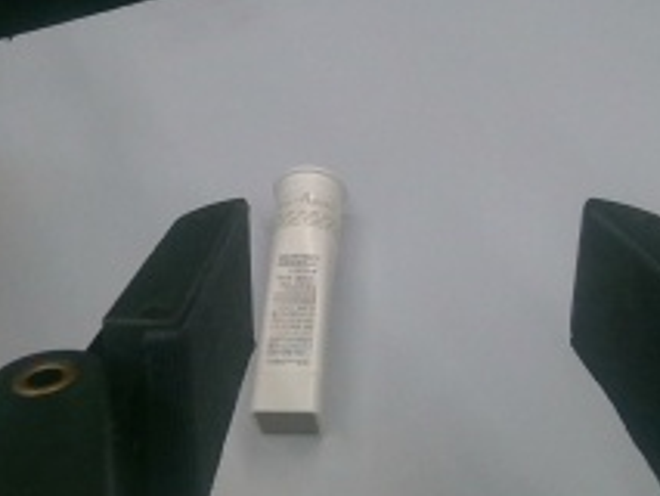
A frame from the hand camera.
how far away is the white tube near [302, 299] from the camera in this shot
Round it.
0.21 metres

I'm wondering how far the white tube near [302, 299] is from the surface at [646, 416]. Round it.
0.14 metres

the depth at the surface at [646, 416]? Round it.
0.08 metres

Which is nearest the camera out of the surface at [323, 292] and the surface at [79, 212]?
The surface at [323, 292]

